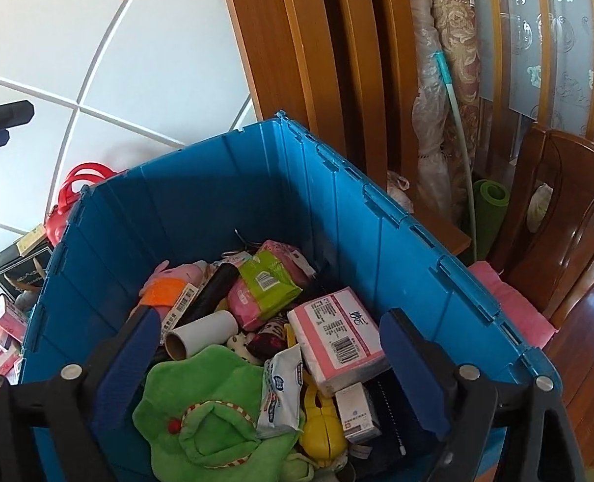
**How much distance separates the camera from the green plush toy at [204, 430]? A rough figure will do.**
The camera is 29 cm from the green plush toy at [204, 430].

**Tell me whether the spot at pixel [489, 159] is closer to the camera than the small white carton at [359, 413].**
no

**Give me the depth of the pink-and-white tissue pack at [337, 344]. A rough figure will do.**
I'd say 31 cm.

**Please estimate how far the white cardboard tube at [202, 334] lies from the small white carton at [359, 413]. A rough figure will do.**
Roughly 21 cm.

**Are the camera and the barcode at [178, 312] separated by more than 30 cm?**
yes

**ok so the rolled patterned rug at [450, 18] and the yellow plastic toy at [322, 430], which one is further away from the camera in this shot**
It's the rolled patterned rug.

